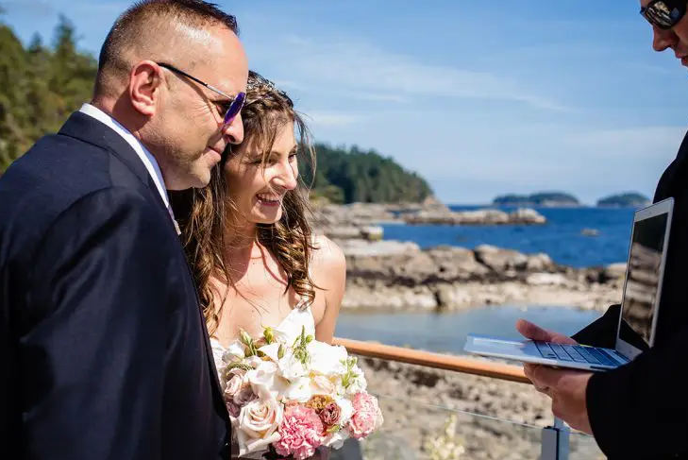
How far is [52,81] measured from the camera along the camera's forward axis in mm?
66159

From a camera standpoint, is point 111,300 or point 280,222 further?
point 280,222

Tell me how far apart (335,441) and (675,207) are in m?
1.17

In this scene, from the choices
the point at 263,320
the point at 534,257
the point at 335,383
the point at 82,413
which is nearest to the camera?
the point at 82,413

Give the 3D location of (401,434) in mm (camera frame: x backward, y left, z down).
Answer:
(-3955, -284, 1005)

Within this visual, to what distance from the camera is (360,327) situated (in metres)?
35.8

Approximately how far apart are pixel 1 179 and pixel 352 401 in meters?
1.18

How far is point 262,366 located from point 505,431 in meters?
1.56

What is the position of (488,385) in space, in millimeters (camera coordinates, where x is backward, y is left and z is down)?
(-16811, -3040, 3276)

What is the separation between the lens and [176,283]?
1.63 metres

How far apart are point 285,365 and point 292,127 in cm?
108

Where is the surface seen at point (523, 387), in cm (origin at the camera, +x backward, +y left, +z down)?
(-1800, -405, 356)

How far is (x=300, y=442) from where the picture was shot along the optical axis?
2.16 metres

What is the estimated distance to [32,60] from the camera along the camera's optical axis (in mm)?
62050

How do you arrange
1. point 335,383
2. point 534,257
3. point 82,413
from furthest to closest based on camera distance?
point 534,257 → point 335,383 → point 82,413

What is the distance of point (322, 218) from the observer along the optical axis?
3.38 m

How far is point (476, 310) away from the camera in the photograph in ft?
140

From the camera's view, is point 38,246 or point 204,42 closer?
point 38,246

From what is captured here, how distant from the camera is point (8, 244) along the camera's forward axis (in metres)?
1.55

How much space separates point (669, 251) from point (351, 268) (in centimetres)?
4468

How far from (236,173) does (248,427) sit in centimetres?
111

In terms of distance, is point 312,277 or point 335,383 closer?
point 335,383

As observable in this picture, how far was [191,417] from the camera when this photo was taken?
1.72m
